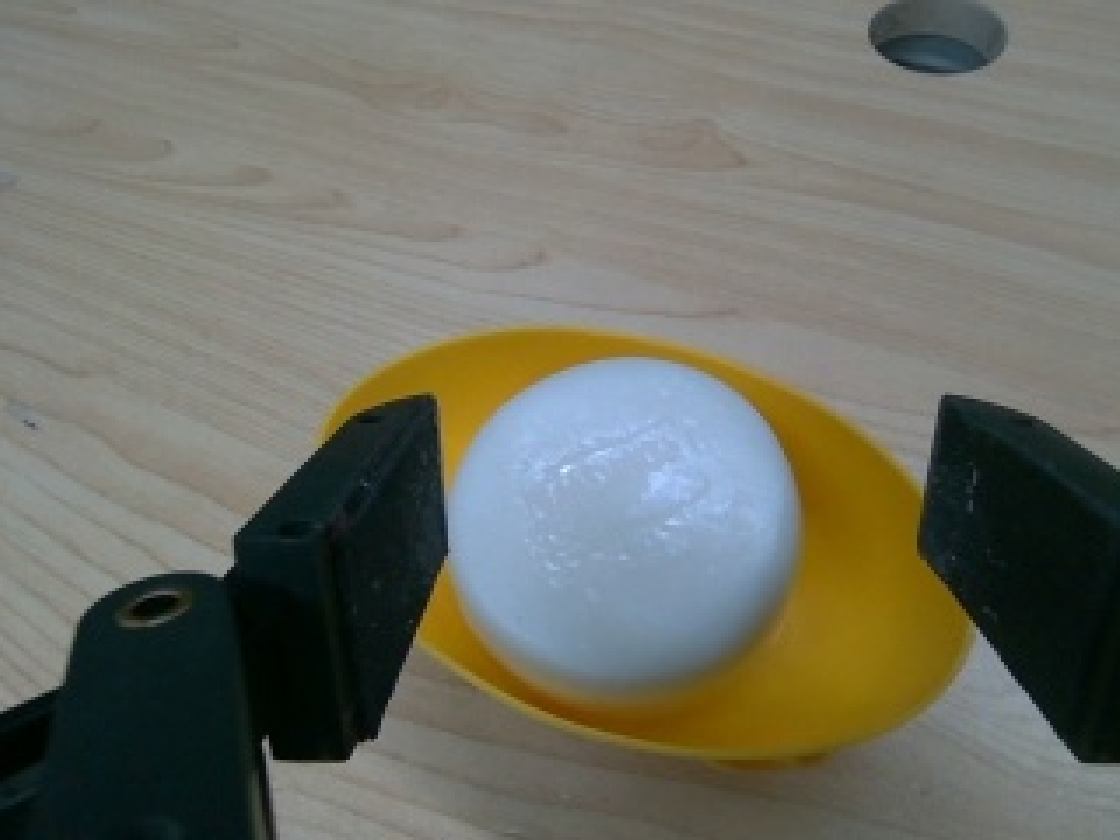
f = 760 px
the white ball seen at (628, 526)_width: 6.1 cm
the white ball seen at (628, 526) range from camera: 13.2 cm
